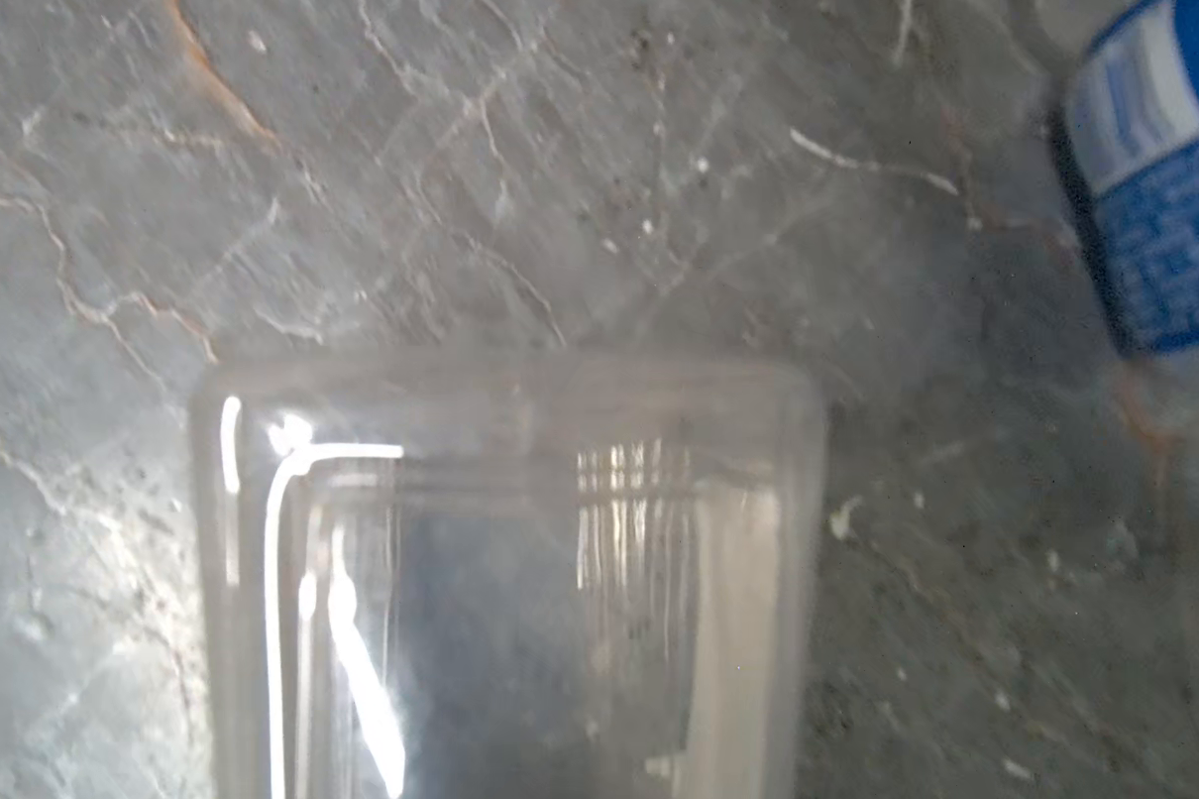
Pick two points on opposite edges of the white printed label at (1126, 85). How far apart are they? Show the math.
True size ≈ 1.9 cm
Edge pixels: (1103, 43), (1167, 156)
Size in pixels = √((1167 - 1103)² + (156 - 43)²) = 130 px
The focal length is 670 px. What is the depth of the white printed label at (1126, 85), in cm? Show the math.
Distance = focal length · true size / size in pixels = 670 · 1.9 / 130 = 9.8 cm
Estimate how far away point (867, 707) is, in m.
0.119
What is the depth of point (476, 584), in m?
0.116
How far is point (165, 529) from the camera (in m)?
0.115
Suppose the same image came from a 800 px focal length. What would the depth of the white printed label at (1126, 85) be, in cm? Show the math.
Distance = focal length · true size / size in pixels = 800 · 1.9 / 130 = 11.7 cm
